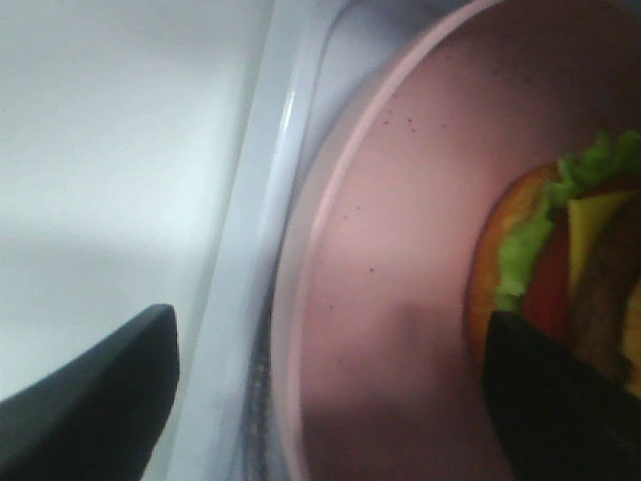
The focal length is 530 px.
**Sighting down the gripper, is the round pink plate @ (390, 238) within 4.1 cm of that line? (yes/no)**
yes

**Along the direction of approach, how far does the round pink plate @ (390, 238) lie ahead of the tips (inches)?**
2 in.

